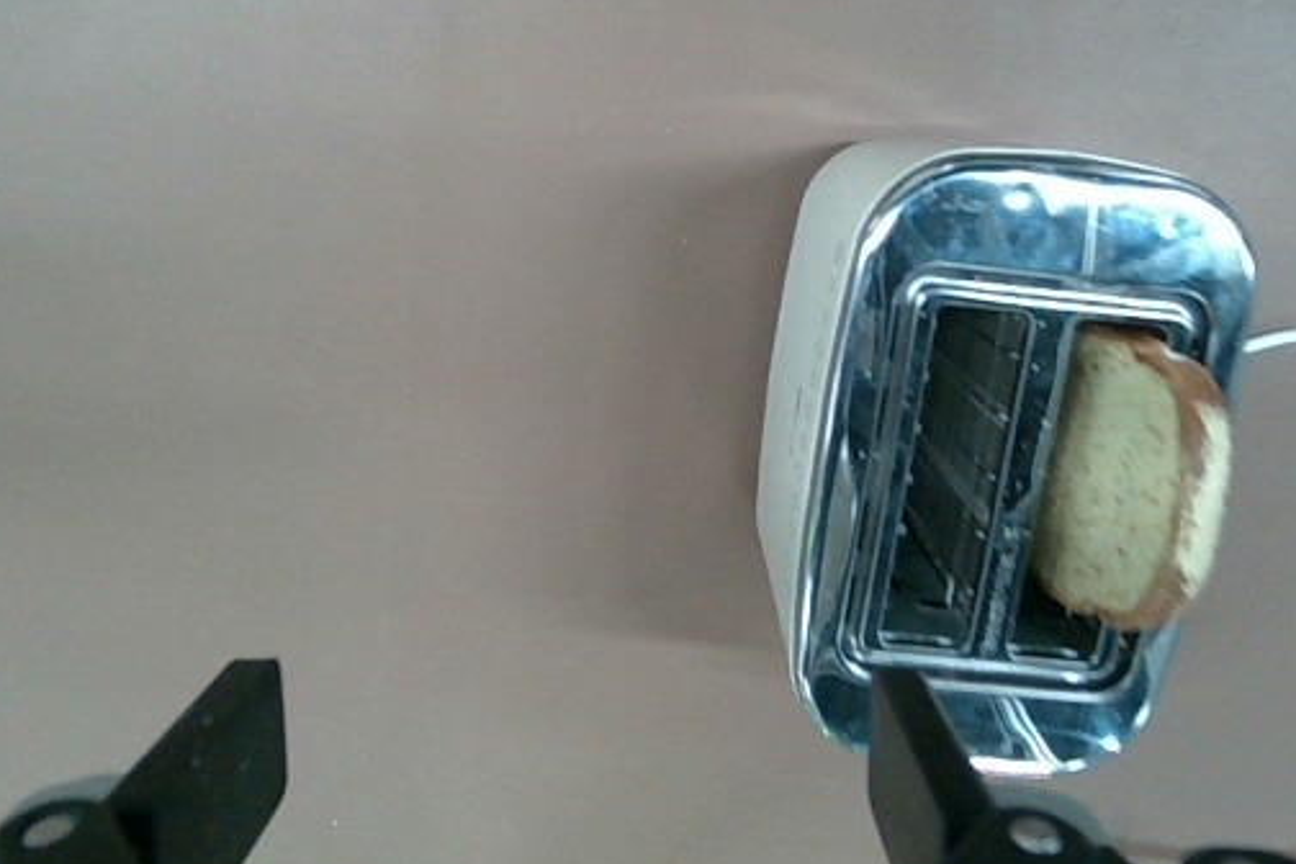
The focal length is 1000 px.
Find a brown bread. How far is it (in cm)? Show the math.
Pixel: (1135, 477)
Opposite edges: (1107, 622), (1168, 346)
Size in pixels = √((1168 - 1107)² + (622 - 346)²) = 283 px
Physical size ≈ 10.3 cm
Depth = focal length · physical size / size in pixels = 1000 · 10.3 / 283 = 36.4 cm
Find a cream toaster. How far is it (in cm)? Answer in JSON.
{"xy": [831, 379], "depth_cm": 37.8}
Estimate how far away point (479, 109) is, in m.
0.527
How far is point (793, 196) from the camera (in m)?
0.536
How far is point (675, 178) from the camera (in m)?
0.535
